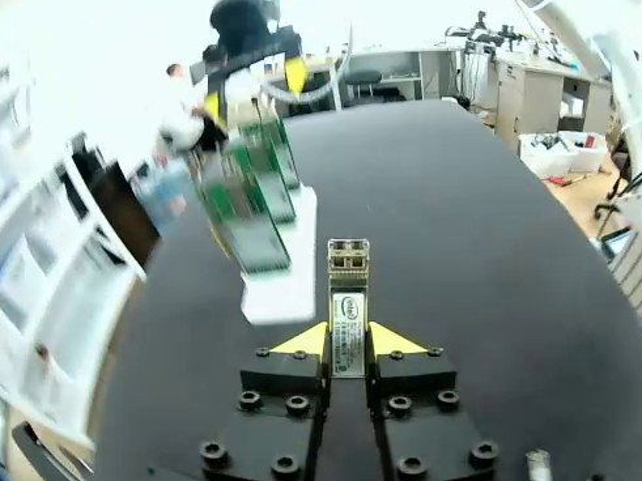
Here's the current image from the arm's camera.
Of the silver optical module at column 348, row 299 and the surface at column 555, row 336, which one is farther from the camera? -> The surface at column 555, row 336
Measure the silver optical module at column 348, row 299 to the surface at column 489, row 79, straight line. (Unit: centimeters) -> 283.3 cm
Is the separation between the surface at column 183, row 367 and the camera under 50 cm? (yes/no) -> Yes
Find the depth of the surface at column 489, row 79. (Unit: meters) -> 1.900 m
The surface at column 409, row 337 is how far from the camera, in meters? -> 0.244 m
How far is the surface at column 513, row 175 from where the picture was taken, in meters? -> 0.374 m
